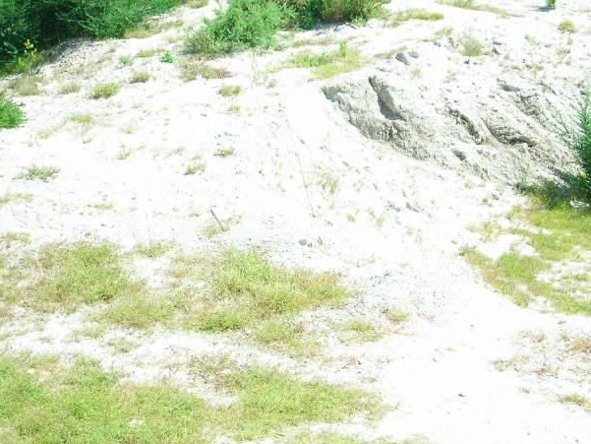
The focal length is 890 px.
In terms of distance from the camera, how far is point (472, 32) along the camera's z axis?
1148 cm

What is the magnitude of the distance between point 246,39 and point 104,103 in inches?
85.8

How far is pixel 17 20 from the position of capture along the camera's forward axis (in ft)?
41.4

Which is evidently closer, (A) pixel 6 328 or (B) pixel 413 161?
(A) pixel 6 328

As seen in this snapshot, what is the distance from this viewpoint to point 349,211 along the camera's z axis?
28.6 feet

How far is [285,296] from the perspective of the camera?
722 centimetres

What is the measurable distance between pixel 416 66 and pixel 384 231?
9.60 ft

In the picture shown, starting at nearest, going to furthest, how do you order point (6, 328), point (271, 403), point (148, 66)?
point (271, 403) → point (6, 328) → point (148, 66)

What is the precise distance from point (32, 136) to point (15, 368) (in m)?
4.28

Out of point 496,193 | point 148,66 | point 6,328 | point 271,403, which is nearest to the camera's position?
point 271,403

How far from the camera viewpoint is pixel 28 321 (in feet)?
23.4

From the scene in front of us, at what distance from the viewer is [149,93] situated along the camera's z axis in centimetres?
1086

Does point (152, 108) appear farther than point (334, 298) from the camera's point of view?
Yes

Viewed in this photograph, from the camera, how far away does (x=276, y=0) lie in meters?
12.8

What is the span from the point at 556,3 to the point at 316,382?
8829 mm

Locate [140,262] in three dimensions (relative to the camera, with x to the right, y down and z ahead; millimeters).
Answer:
(-1319, 342, 7799)

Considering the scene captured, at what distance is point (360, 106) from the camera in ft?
33.3

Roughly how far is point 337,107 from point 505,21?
3367 millimetres

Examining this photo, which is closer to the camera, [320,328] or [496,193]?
[320,328]

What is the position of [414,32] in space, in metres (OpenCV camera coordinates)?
(1.59, -2.52, 11.79)

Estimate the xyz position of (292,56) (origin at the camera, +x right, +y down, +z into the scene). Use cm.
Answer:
(-4, -211, 1141)

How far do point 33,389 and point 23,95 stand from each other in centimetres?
615

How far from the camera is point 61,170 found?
30.4 ft
